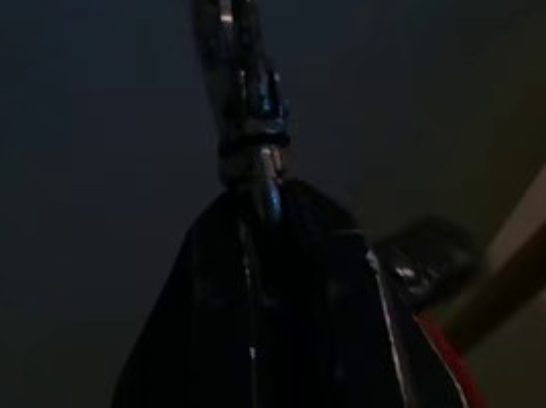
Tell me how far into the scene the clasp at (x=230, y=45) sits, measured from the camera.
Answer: roughly 110 millimetres
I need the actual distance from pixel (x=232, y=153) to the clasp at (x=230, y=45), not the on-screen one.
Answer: roughly 15 millimetres
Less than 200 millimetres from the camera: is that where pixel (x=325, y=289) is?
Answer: yes
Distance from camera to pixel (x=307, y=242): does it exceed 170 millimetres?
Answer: no
